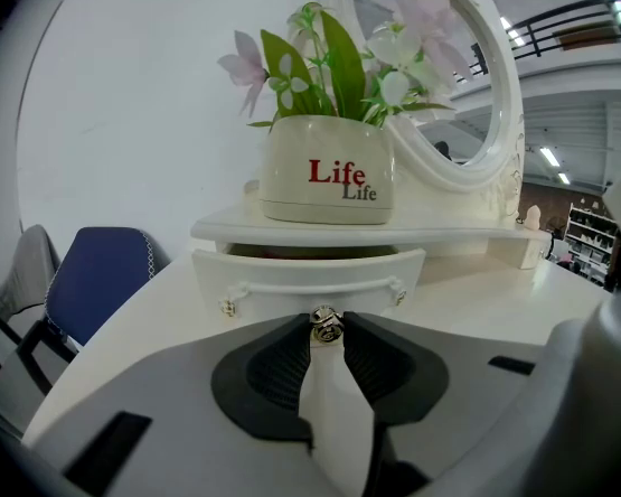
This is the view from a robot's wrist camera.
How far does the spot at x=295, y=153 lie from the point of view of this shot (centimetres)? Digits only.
10
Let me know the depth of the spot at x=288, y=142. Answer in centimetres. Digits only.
10
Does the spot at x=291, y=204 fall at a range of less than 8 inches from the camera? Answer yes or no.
Yes
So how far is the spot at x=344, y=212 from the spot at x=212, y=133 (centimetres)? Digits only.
25
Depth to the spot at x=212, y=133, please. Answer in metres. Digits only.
0.21
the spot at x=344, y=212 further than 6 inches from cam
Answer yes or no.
No
